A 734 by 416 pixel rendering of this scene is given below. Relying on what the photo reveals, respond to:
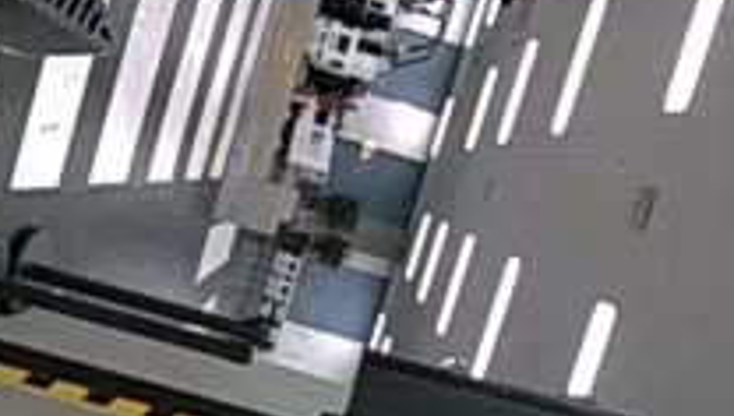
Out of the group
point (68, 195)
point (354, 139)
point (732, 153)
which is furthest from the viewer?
point (354, 139)

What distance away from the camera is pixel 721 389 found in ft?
9.133

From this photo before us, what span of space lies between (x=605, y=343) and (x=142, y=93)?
8.363ft

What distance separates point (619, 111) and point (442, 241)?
3.390 m

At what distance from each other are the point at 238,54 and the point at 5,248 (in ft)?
8.748

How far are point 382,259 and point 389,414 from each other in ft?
23.593

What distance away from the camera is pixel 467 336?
6.155 metres

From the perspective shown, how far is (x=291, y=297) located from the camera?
861.1 cm

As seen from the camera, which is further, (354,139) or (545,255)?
(354,139)

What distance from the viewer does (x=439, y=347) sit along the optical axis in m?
6.835

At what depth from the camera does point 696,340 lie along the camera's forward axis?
3.061m

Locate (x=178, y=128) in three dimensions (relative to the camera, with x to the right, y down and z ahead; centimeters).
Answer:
(-92.4, -38.5, 380.4)

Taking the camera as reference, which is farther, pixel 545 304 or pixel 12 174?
pixel 545 304

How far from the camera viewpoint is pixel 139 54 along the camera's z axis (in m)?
2.955

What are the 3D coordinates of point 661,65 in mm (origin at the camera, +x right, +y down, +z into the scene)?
(1671, -807, 4333)

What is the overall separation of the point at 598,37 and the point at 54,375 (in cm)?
502.7

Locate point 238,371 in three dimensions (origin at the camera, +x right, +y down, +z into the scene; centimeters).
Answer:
(-41.5, 53.3, 245.4)

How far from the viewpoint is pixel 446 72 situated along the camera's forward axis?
882.8cm

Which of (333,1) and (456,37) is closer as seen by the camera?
(333,1)

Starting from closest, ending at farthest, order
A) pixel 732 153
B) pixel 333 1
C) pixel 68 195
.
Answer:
1. pixel 68 195
2. pixel 732 153
3. pixel 333 1

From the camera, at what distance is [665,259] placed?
355.7 centimetres

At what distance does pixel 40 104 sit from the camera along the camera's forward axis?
2.251 metres

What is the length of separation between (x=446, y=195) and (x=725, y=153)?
497.8 centimetres
